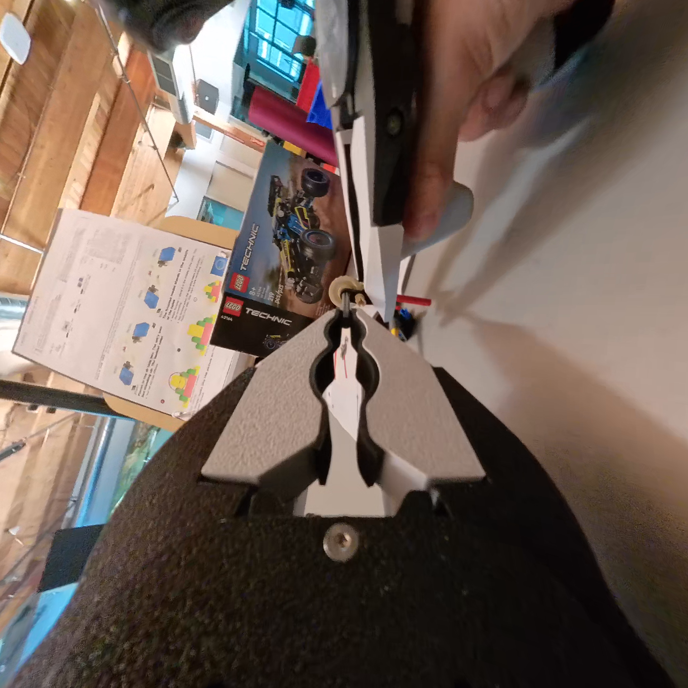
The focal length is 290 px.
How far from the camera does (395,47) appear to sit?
93 millimetres

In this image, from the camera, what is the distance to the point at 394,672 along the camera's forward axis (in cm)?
3.8

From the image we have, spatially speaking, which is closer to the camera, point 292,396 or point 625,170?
point 292,396

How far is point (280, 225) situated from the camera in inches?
14.25

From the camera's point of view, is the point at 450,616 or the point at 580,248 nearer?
the point at 450,616

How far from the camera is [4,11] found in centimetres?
229.1

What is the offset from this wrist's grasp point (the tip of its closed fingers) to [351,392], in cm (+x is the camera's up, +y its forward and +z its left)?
(-5.7, 10.1, -0.6)

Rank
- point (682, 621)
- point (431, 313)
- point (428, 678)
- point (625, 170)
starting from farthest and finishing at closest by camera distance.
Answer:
point (431, 313) > point (625, 170) > point (682, 621) > point (428, 678)

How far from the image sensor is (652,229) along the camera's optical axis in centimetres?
9.6

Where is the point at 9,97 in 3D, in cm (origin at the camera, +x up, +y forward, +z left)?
(245.9, 288.1, 334.2)

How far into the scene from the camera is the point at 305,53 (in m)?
4.186

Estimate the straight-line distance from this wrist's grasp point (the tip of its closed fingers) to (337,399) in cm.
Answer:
15.2

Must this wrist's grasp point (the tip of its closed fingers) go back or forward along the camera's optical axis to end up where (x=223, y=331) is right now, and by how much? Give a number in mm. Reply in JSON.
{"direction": "forward", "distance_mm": 205}

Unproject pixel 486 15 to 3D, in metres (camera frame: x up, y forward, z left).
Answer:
(0.106, 0.093, -0.046)

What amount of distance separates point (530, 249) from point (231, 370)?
15.90 inches

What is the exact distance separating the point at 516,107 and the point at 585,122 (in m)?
0.031

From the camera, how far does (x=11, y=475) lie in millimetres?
4062

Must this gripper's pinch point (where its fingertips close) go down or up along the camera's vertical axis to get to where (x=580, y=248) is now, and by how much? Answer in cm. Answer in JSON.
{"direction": "up", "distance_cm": 2.4}

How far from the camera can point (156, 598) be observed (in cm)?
4.3

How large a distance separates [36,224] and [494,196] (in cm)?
504.9

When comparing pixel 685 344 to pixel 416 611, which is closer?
pixel 416 611

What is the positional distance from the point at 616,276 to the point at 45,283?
0.779m

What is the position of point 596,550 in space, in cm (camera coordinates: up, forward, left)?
(-6.2, 8.7, -7.6)

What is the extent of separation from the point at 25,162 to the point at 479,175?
5.187 meters

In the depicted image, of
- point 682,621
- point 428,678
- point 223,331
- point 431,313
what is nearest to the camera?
point 428,678

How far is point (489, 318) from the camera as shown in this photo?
14.9 centimetres

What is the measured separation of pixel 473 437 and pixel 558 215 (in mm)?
117
